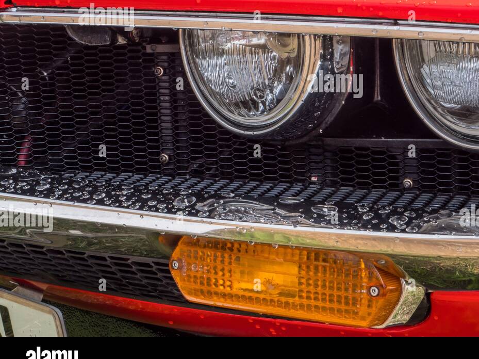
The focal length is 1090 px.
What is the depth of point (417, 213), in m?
0.84
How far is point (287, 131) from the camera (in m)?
0.89
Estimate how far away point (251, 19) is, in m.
0.84
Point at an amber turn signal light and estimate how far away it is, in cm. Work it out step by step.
Position in the image: (293, 282)
Edge pixels: (170, 264), (419, 300)
Size in pixels = √((419 - 170)² + (300 - 264)²) = 252 px
Real size ≈ 19.9 cm
Distance = focal length · real size / size in pixels = 1090 · 19.9 / 252 = 86.1 cm
